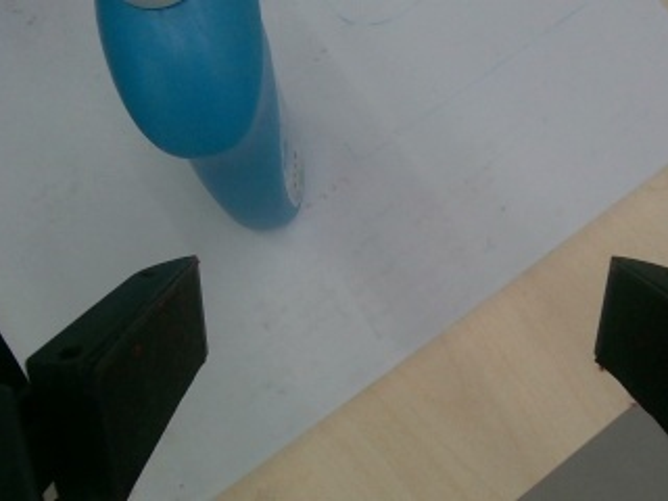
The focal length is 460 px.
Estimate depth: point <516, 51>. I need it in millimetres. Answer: 371 millimetres
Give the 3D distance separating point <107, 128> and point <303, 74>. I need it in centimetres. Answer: 18 centimetres
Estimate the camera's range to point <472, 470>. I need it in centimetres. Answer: 33 centimetres
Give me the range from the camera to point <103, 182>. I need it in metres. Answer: 0.40 metres
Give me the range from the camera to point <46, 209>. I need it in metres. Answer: 0.40 metres
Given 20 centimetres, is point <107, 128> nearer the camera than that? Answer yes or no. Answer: no
